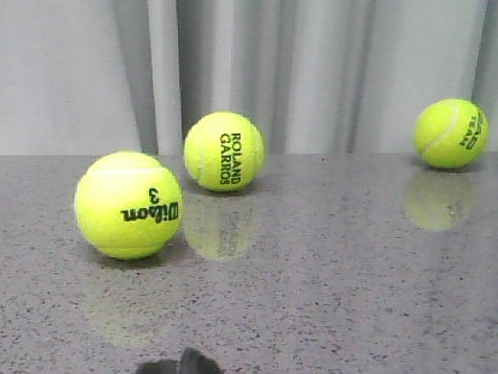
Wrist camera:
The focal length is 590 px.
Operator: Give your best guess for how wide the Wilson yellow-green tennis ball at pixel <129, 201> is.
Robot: 2.6 inches
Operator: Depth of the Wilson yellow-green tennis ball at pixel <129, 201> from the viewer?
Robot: 13.6 inches
